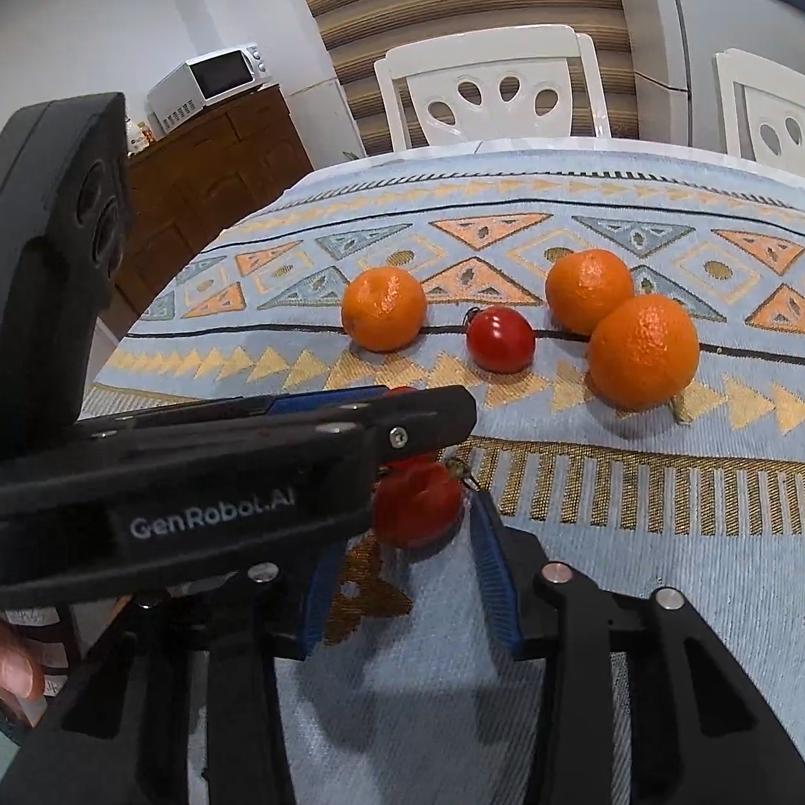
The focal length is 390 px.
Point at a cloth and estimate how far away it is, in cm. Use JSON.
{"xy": [430, 730], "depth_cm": 8.6}
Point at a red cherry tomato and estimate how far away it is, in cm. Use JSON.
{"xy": [499, 334], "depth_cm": 15.0}
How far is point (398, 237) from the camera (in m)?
0.26
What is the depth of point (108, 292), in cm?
9.9
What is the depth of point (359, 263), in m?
0.25
